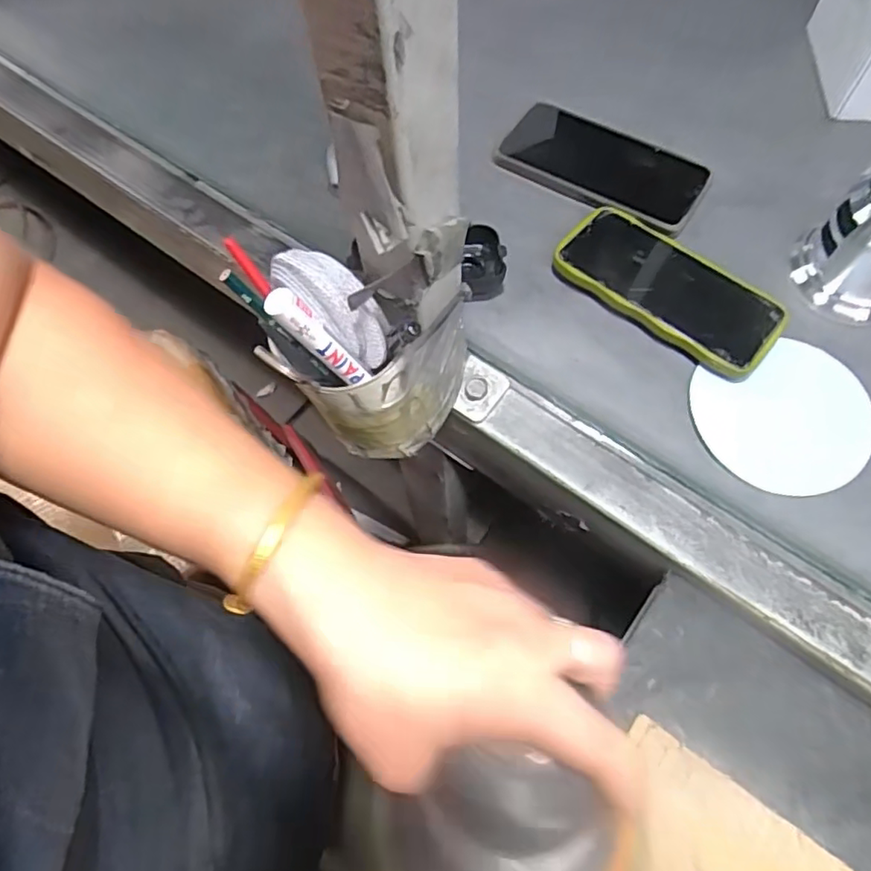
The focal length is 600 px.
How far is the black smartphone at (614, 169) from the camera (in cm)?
48.5
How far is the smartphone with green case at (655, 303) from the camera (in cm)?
43.6
